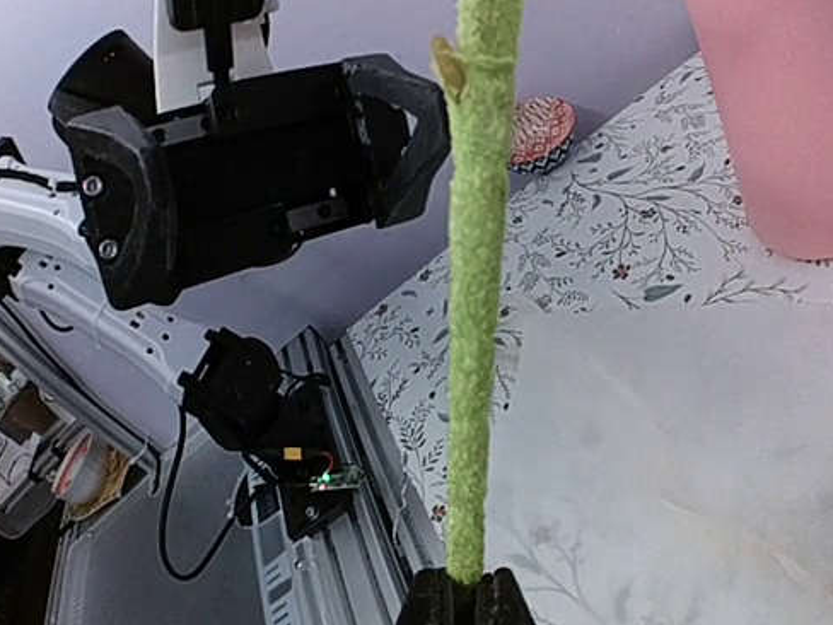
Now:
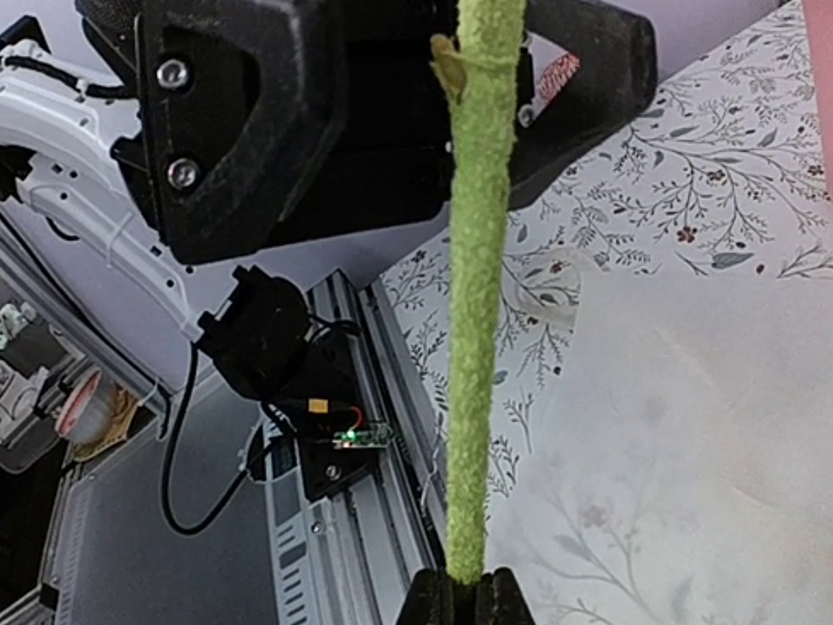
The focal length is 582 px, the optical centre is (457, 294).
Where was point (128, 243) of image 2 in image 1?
[109, 320]
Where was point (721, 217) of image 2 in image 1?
[652, 253]
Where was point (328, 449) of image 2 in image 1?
[306, 493]
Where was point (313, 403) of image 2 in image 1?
[288, 452]
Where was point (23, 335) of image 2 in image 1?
[14, 403]
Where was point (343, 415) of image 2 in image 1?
[318, 460]
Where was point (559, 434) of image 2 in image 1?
[509, 464]
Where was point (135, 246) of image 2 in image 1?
[116, 322]
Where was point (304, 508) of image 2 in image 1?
[288, 547]
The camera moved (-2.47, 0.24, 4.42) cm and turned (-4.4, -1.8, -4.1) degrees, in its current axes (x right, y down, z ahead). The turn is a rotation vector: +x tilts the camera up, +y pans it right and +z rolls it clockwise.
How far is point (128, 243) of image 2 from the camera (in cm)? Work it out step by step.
In image 1: (109, 320)
Lens distortion: too large to triangulate
Estimated depth ≈ 37.8 cm
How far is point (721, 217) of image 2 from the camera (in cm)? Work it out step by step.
In image 1: (652, 253)
Lens distortion: too large to triangulate
Estimated depth ≈ 43.4 cm
